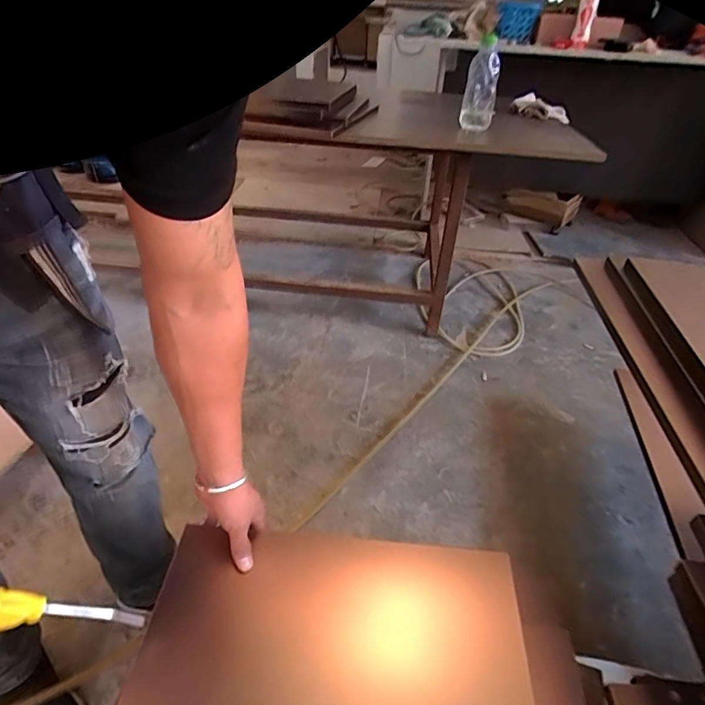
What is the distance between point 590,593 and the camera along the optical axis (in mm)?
946

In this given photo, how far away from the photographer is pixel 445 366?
145.4cm

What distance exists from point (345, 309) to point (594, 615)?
1.141 metres

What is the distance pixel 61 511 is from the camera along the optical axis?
1.005 meters

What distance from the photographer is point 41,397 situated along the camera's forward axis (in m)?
0.539

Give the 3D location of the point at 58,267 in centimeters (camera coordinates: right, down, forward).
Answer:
(-32.3, -9.4, 51.0)

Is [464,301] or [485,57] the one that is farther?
[464,301]

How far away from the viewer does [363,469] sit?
3.795 ft

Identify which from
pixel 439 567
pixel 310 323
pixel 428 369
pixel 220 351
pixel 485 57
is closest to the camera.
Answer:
pixel 220 351

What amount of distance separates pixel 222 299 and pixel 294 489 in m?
0.745

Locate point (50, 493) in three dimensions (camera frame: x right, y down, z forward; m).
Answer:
(-0.665, 0.310, 1.023)

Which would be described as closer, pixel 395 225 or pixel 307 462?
pixel 307 462

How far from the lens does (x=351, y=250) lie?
1936 millimetres

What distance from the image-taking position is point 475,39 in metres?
1.686

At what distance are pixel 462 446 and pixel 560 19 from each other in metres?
1.481

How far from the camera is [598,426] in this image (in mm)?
1279

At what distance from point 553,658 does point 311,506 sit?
22.45 inches

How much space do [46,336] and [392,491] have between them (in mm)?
816

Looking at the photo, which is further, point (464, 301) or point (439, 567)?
point (464, 301)

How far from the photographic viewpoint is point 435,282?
4.997 ft

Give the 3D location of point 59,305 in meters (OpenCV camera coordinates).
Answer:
(-0.328, -0.052, 0.518)

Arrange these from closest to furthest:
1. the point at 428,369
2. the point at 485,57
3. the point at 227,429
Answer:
the point at 227,429 < the point at 485,57 < the point at 428,369

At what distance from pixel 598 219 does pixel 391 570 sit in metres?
2.054
